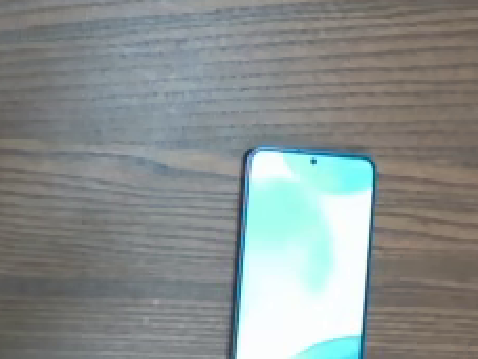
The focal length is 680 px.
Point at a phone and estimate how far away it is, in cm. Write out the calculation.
Location: (309, 189)
Edges: (237, 289), (367, 298)
Span in the image = √((367 - 237)² + (298 - 289)²) = 130 px
Real span ≈ 7.5 cm
Distance from the camera = focal length · real span / span in the image = 680 · 7.5 / 130 = 39.2 cm
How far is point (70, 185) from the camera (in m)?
0.367
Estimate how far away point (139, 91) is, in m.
0.373
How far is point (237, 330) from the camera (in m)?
0.374
